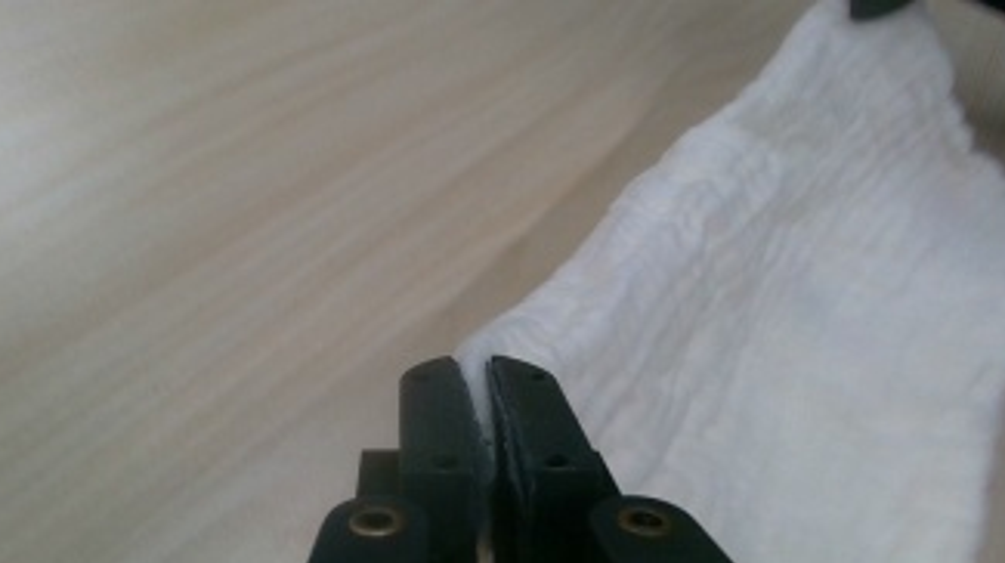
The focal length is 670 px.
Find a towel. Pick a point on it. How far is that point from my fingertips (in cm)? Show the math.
Where the fingertips would meet: pixel (469, 410), depth ~ 11.2 cm
Towel: pixel (783, 323), depth ~ 20.8 cm
Ahead = object depth - fingertip depth = 20.8 - 11.2 = 9.6 cm
Right of the fingertips ~ 10.7 cm
Down from the fingertips ~ -2.1 cm
Straight-line distance = sqrt(ahead**2 + right**2 + down**2) = sqrt(9.6**2 + 10.7**2 + (-2.1)**2) = 14.5 cm
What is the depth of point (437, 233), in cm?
20.8
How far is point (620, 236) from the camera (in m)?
0.18
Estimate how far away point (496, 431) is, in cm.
9.7
